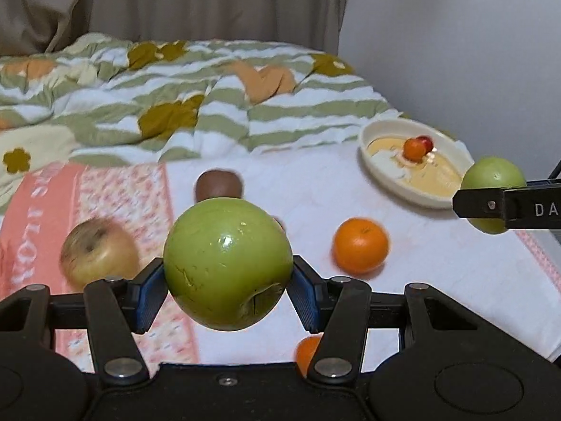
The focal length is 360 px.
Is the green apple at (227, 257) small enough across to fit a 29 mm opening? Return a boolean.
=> false
